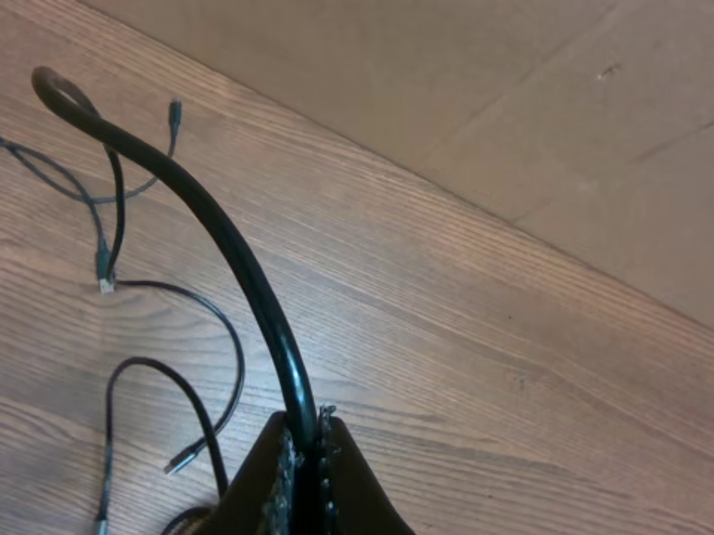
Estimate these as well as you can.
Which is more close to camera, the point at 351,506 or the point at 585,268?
The point at 351,506

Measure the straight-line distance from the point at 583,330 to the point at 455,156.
About 27.8cm

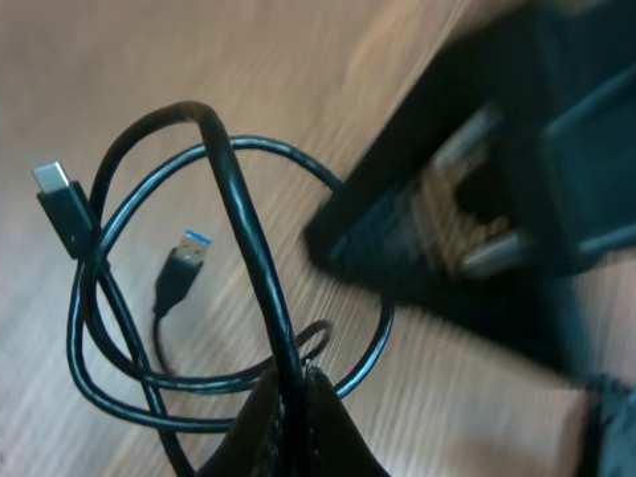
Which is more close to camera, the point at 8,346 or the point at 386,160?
The point at 386,160

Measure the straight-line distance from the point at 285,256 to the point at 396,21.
About 32.7cm

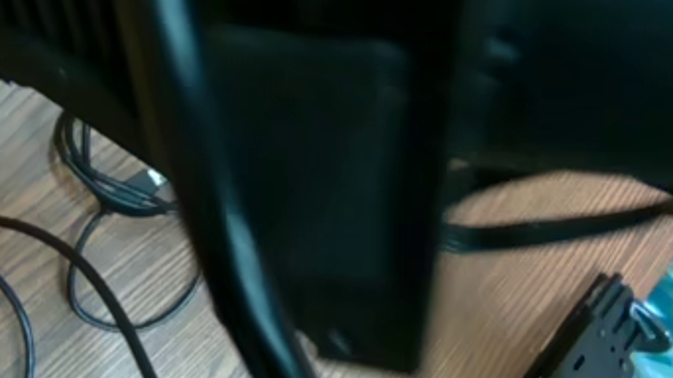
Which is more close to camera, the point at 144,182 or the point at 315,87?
The point at 315,87

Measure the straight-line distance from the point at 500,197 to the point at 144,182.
About 29.8cm

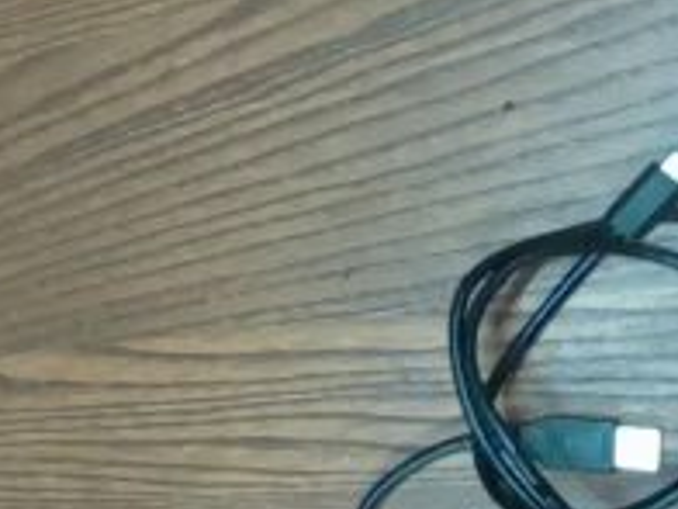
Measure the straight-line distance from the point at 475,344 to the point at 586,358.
About 3.9cm

